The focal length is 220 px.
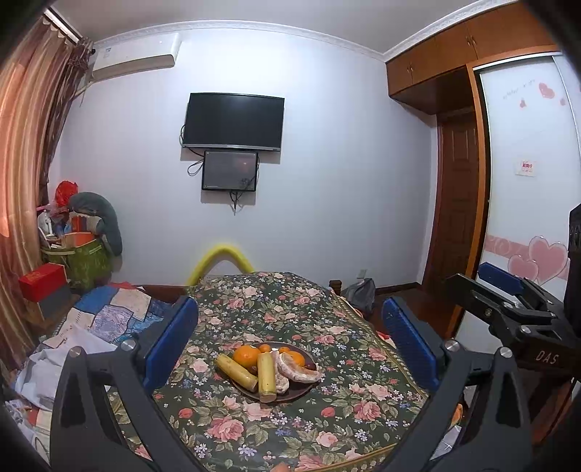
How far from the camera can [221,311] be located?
74.0cm

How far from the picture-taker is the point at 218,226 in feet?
5.333

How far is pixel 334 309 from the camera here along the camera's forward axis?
80.6 centimetres

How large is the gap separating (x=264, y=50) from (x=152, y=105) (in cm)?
103.5

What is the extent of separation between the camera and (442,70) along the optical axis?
104.8 centimetres

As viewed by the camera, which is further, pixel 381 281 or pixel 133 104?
pixel 381 281

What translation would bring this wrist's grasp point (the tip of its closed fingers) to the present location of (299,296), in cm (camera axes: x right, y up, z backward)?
(3.4, -21.3, -74.0)

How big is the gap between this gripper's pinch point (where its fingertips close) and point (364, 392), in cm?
41.2

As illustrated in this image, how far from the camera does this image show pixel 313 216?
1808 mm

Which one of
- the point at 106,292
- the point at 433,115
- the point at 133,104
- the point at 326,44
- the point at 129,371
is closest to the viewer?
the point at 129,371

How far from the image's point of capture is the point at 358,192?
73.75 inches

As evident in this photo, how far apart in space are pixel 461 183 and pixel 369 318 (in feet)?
5.129

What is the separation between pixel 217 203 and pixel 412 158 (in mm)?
1922

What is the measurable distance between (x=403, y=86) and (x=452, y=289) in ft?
7.179

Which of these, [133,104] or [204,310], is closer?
[204,310]

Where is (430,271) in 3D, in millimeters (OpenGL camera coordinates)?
(1521, -408, -2078)

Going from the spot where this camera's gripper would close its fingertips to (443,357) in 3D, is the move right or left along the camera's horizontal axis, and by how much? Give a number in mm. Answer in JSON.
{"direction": "right", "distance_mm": 56}

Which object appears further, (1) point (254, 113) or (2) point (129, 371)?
(1) point (254, 113)

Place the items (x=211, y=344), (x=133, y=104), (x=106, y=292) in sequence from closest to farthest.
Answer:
(x=211, y=344), (x=106, y=292), (x=133, y=104)

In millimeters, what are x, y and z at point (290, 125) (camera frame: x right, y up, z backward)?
(-5, 857, -1611)

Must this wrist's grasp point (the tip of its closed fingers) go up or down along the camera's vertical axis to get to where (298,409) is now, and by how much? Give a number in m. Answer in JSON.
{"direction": "down", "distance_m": 0.298}

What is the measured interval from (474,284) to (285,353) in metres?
0.410

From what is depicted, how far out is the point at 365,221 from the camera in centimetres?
194.9

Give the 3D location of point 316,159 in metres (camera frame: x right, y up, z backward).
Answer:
(0.205, 0.602, -1.719)

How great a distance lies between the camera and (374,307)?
1.891 m

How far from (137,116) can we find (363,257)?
2345 millimetres

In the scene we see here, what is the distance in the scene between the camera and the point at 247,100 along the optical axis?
1426 millimetres
